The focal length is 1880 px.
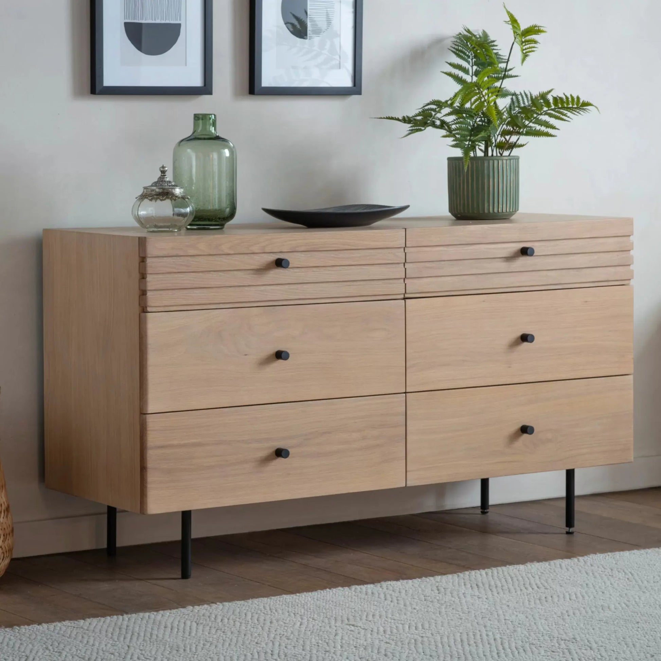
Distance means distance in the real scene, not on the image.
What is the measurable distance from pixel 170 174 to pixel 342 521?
42.5 inches

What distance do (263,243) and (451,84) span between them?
1.27 m

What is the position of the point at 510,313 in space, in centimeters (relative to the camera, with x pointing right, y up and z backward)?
(43, 4, -452)

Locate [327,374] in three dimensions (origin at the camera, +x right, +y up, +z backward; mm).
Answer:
(-7, -98, -4232)

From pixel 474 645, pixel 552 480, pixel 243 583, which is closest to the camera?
pixel 474 645

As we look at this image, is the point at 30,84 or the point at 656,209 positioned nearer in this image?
the point at 30,84

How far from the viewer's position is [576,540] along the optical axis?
4739 millimetres

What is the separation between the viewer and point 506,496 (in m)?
5.40

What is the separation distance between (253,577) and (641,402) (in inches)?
73.8

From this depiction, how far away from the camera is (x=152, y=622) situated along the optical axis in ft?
12.2

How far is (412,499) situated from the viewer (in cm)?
523

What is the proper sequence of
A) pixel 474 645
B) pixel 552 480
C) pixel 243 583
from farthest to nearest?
pixel 552 480 > pixel 243 583 > pixel 474 645

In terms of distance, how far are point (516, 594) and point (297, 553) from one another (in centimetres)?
74

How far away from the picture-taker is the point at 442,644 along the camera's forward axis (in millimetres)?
3554

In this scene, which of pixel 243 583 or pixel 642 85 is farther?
pixel 642 85

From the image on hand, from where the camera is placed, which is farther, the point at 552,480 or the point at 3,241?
the point at 552,480

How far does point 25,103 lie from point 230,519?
1.22m

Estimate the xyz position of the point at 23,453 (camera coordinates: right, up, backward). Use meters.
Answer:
(-0.73, -0.29, -4.47)

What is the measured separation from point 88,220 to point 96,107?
10.7 inches

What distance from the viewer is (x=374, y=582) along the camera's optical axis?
419 centimetres

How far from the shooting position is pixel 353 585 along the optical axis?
4147 millimetres

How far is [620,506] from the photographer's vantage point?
5332 mm

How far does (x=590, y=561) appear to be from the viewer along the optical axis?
438 cm
